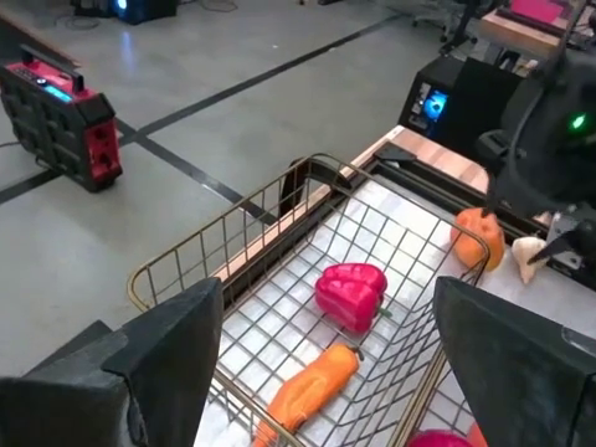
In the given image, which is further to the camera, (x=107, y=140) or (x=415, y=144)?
(x=107, y=140)

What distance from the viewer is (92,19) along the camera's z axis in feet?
9.54

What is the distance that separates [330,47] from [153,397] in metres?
3.58

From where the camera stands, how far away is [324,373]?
14.37 inches

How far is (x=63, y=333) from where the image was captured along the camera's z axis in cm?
123.7

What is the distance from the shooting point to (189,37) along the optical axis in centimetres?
296.8

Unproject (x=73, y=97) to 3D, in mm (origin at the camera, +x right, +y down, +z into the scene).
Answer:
(-823, -462, 1457)

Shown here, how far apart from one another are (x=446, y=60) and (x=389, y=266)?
1.98 metres

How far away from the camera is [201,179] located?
1.86m

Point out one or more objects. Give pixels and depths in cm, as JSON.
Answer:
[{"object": "red pepper", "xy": [353, 296], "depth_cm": 42.1}, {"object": "carrot", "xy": [313, 381], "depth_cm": 35.7}]

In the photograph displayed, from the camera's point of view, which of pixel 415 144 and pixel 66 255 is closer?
pixel 415 144

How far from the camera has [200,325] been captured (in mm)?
86

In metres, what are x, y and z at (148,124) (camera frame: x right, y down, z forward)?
(-0.785, -0.517, 2.096)

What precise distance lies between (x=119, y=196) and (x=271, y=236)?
1394 mm

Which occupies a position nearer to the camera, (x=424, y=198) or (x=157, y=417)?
(x=157, y=417)

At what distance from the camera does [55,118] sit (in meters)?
1.51

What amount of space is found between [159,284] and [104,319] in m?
0.22

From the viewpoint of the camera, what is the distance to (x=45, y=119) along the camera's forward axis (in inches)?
61.03
